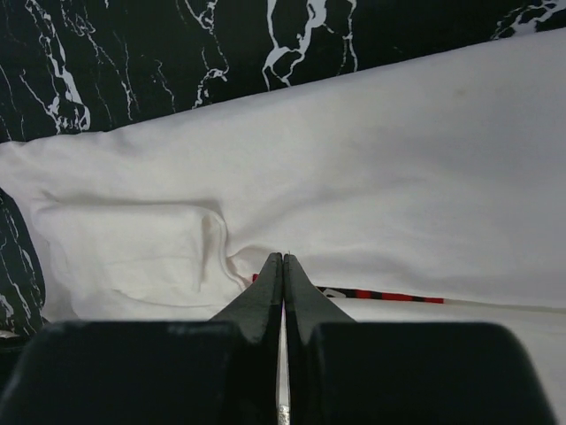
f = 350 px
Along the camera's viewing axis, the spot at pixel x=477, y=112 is 16.3 cm out.
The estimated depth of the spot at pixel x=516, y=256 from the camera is 17.5 cm.
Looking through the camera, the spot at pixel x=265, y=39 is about 20.0 cm away.
